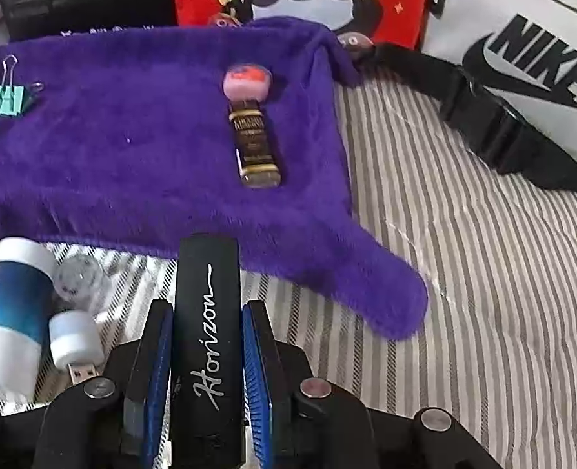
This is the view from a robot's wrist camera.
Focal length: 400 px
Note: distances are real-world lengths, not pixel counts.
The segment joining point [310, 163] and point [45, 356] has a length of 6.9 in.
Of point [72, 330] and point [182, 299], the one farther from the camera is point [72, 330].
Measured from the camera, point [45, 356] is 6.2 in away.
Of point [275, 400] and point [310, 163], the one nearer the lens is point [275, 400].
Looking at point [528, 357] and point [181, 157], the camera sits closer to point [528, 357].
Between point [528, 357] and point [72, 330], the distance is 8.8 in.
